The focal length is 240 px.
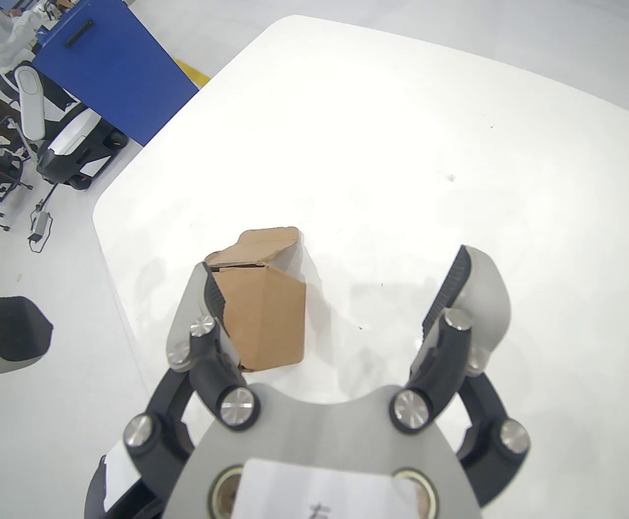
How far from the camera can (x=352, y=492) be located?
45mm

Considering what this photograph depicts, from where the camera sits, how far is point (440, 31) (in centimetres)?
131.9

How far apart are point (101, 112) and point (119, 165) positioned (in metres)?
1.181

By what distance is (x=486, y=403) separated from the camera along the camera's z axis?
0.238 ft

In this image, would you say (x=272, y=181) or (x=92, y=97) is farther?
(x=92, y=97)

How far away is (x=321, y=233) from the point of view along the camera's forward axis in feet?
0.921

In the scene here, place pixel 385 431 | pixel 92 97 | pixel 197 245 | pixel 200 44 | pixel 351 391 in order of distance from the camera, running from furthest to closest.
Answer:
pixel 200 44 → pixel 92 97 → pixel 197 245 → pixel 351 391 → pixel 385 431

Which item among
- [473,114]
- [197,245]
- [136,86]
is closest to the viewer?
[473,114]

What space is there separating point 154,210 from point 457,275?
462mm

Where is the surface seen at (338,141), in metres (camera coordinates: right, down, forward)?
(0.018, -0.149, 0.321)

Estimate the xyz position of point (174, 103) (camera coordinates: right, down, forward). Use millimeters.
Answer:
(-811, -775, 1171)

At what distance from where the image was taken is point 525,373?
18.7 centimetres

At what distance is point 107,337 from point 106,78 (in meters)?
1.345

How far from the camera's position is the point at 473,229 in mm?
236

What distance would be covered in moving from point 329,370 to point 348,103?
0.352 metres

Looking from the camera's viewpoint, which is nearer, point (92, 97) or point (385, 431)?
point (385, 431)

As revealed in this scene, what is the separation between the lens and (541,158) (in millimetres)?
241

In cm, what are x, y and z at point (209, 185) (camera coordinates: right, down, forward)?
(-18.6, -10.4, 36.4)

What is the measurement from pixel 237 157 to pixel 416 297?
12.98 inches

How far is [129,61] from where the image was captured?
3.047 ft

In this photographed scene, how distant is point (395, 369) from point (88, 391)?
1.826 meters

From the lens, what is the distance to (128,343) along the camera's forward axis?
1204mm

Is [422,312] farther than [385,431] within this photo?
Yes
